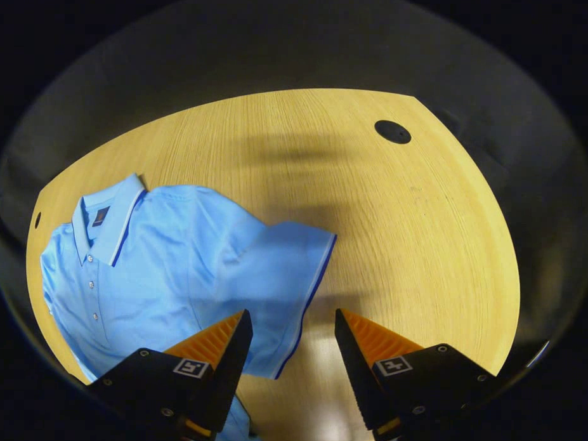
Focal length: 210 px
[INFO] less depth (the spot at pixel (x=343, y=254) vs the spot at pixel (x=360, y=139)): The spot at pixel (x=343, y=254).
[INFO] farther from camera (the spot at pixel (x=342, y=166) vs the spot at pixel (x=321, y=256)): The spot at pixel (x=342, y=166).
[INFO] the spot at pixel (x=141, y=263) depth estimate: 160 millimetres.
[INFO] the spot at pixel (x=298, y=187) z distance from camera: 190 millimetres.
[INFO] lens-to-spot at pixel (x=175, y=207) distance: 184 millimetres.
